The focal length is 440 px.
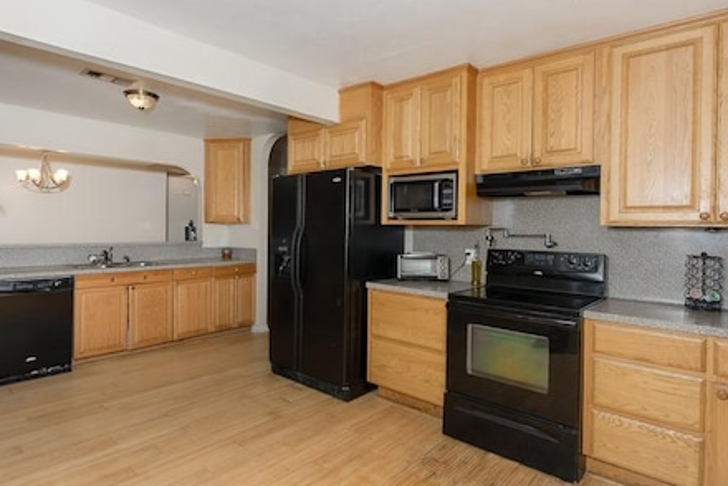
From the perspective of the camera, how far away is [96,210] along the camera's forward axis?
537 cm

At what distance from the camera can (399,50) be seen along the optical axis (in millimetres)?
2661

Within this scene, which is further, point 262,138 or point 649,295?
point 262,138

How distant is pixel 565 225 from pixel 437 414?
1.55m

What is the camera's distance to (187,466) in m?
2.40

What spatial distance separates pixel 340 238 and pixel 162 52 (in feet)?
5.48

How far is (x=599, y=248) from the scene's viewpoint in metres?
2.87

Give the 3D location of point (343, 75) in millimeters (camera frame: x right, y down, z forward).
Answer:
(-155, -1205, 3101)

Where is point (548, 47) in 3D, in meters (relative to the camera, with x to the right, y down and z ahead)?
(1.08, -1.17, 2.63)

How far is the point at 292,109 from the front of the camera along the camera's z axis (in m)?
3.10

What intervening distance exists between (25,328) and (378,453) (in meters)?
3.06

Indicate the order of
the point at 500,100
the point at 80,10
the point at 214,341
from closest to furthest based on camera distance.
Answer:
the point at 80,10, the point at 500,100, the point at 214,341

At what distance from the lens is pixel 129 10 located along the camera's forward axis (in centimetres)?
214

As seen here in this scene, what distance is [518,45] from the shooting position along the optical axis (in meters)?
2.60

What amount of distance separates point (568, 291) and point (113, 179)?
536 centimetres

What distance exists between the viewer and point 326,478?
7.67ft

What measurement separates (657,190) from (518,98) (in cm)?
96

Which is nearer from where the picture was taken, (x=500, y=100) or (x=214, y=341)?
(x=500, y=100)

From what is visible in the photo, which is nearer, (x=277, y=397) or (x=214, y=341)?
(x=277, y=397)

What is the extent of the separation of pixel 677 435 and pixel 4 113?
5.38m

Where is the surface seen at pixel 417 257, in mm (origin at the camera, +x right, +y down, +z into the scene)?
(405, 100, 3436)

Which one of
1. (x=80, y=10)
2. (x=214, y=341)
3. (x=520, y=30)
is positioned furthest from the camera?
(x=214, y=341)

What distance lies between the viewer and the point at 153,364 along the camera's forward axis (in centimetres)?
409
